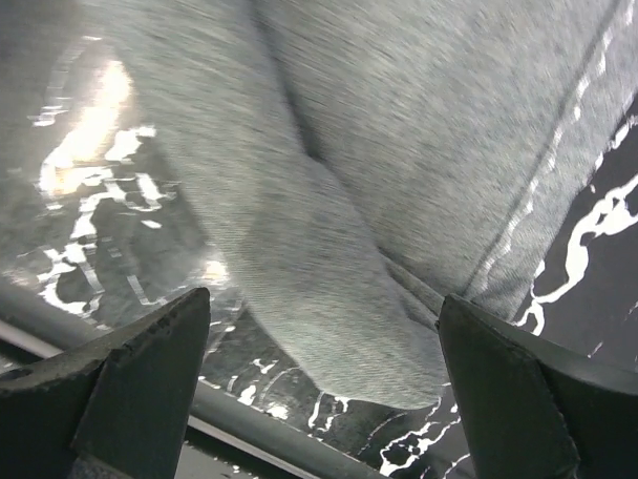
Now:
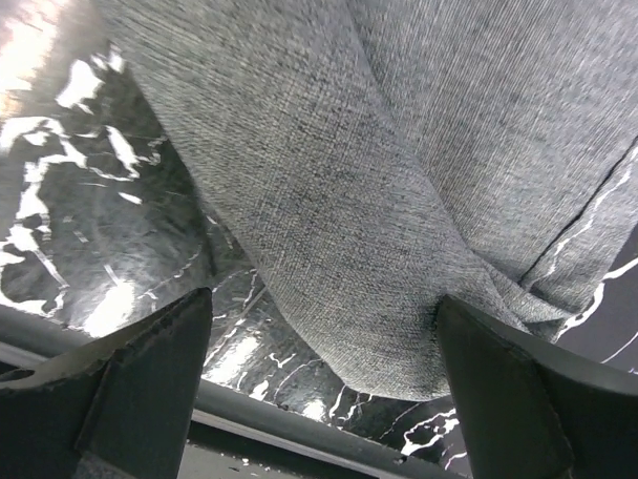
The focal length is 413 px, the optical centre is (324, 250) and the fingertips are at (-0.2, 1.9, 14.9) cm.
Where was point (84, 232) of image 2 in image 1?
[119, 249]
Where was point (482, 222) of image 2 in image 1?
[416, 242]
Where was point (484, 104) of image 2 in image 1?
[403, 150]
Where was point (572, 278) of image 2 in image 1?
[501, 293]
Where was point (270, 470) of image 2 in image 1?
out of view
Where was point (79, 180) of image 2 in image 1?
[119, 210]
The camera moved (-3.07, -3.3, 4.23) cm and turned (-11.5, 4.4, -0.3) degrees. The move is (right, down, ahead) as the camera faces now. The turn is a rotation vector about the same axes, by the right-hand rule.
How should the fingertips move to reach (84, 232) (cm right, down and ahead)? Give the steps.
Match in image 1: (119, 249)
Lens distortion: small
With the camera's turn undone = (119, 249) rotated by (11.5, -4.4, 0.3) degrees = (73, 162)
Parallax in y = 162 − 232 = -70 px
Pixels from centre = 162 − 250 = -88 px
Depth = (focal length × move down − pixels from centre × move ahead) ÷ parallax = (413 × (-3.3) − (-88) × 4.23) ÷ (-70) = (-1362.9 − (-372.24)) ÷ (-70) = -990.66 ÷ (-70) = 14.2 cm
Right of the camera = (x − centre x) × depth ÷ focal length = (84 − 324) × 14.2 ÷ 413 = -8.3 cm
Down from the camera = (y − centre y) × depth ÷ focal length = (232 − 250) × 14.2 ÷ 413 = -0.6 cm
Offset = (right, down, depth) − fingertips = (-8.3, -0.6, 14.2) − (-0.2, 1.9, 14.9) = (-8.1, -2.5, -0.7) cm
Is that point where the fingertips would close? no
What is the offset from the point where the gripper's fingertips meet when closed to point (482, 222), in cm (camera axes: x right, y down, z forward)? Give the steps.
Match in image 1: (416, 242)
Lens distortion: small
With the camera's turn undone = (416, 242) rotated by (11.5, -4.4, 0.3) degrees = (385, 159)
Parallax in x = 385 − 482 = -97 px
Pixels from centre = 385 − 324 = 61 px
Depth = (focal length × move right − pixels from centre × move ahead) ÷ parallax = (413 × (-3.07) − 61 × 4.23) ÷ (-97) = (-1267.91 − 258.03) ÷ (-97) = -1525.94 ÷ (-97) = 15.7 cm
Right of the camera = (x − centre x) × depth ÷ focal length = (482 − 324) × 15.7 ÷ 413 = 6.0 cm
Down from the camera = (y − centre y) × depth ÷ focal length = (222 − 250) × 15.7 ÷ 413 = -1.1 cm
Offset = (right, down, depth) − fingertips = (6.0, -1.1, 15.7) − (-0.2, 1.9, 14.9) = (6.2, -3.0, 0.8) cm
Is that point where the fingertips would close? no
